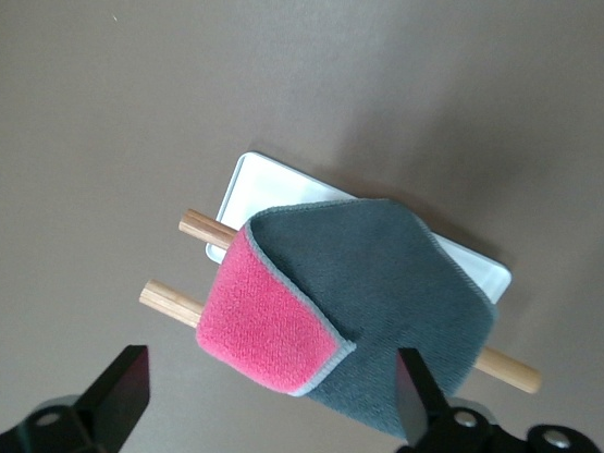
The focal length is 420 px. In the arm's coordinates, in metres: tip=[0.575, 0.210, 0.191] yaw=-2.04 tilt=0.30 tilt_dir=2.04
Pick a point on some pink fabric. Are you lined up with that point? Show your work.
Pink fabric: pixel (261, 330)
Going straight down, the gripper lands at: (311, 248)
Offset right in the image ≈ -0.022 m
Offset up in the image ≈ -0.031 m
Image right, in the arm's axes = (cos(yaw), sin(yaw)) = (cos(-2.04), sin(-2.04)) = (-0.452, -0.892)
Image up, in the arm's axes = (-sin(yaw), cos(yaw)) = (0.892, -0.452)
Move = offset right × image right + offset up × image up = -0.022 × (-0.452, -0.892) + (-0.031) × (0.892, -0.452) = (-0.018, 0.034) m
Goal = tip + move = (0.575, 0.210) + (-0.018, 0.034) = (0.557, 0.244) m
Length of the move = √((-0.018)² + 0.034²) = 0.038 m
Lined up (within 0.02 m)? 0.038 ≥ 0.02, so no
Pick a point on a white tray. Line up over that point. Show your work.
White tray: pixel (264, 183)
Going straight down, the gripper lands at: (311, 248)
Offset right in the image ≈ -0.054 m
Offset up in the image ≈ 0.009 m
Image right, in the arm's axes = (cos(yaw), sin(yaw)) = (cos(-2.04), sin(-2.04)) = (-0.452, -0.892)
Image up, in the arm's axes = (-sin(yaw), cos(yaw)) = (0.892, -0.452)
Move = offset right × image right + offset up × image up = -0.054 × (-0.452, -0.892) + 0.009 × (0.892, -0.452) = (0.032, 0.044) m
Goal = tip + move = (0.575, 0.210) + (0.032, 0.044) = (0.607, 0.254) m
Length of the move = √(0.032² + 0.044²) = 0.054 m
Lined up before moving (within 0.02 m)? 0.054 ≥ 0.02, so no
